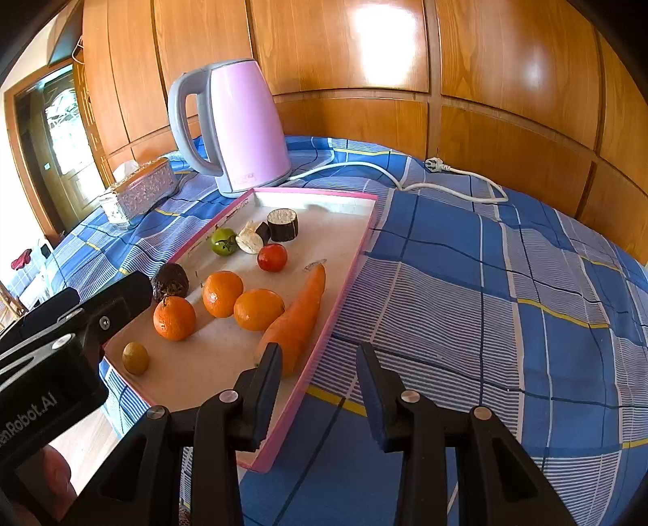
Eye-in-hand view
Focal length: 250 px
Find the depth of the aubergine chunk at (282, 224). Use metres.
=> 0.26 m
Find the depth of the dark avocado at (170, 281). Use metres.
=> 0.21 m
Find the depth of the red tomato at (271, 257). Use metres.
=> 0.24 m
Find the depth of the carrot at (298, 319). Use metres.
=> 0.17 m
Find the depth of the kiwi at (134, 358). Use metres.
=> 0.16 m
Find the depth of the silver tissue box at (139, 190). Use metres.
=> 0.40 m
